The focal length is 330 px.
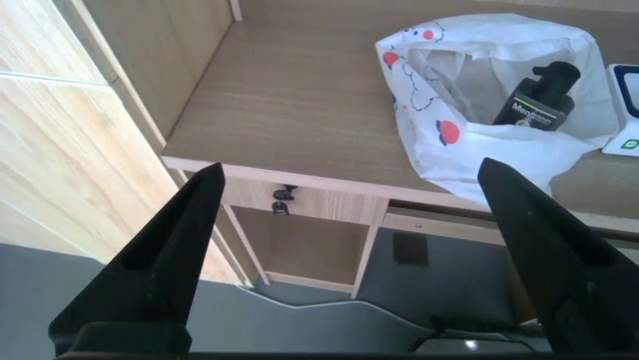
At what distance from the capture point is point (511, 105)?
15.29 inches

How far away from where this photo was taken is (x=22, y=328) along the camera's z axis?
40.99 inches

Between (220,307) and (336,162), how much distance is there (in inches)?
31.23

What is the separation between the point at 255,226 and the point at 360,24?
501mm

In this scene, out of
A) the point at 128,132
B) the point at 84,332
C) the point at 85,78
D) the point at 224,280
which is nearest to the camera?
the point at 84,332

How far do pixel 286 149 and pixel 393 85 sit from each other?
166 millimetres

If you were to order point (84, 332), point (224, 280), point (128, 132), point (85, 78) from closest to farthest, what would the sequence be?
1. point (84, 332)
2. point (85, 78)
3. point (128, 132)
4. point (224, 280)

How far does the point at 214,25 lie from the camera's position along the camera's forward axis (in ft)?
1.81

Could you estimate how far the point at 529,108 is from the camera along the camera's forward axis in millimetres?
377

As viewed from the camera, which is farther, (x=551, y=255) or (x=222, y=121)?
(x=222, y=121)

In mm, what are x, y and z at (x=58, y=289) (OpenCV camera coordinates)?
(-894, 347, 1110)

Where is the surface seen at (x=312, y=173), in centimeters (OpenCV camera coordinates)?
(-1.1, -1.8, 43.0)

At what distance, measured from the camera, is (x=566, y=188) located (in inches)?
16.77

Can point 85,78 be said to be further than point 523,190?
Yes

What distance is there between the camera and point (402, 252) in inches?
43.86

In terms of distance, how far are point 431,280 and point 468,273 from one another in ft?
0.42

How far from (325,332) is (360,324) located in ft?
0.36

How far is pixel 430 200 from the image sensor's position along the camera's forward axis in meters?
0.43

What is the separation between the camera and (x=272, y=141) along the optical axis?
46.1 centimetres

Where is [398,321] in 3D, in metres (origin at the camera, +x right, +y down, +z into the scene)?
(0.240, 0.411, 1.008)

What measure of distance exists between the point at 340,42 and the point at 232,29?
0.668 feet

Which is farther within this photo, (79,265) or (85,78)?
(79,265)

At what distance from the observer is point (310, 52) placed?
0.57 meters
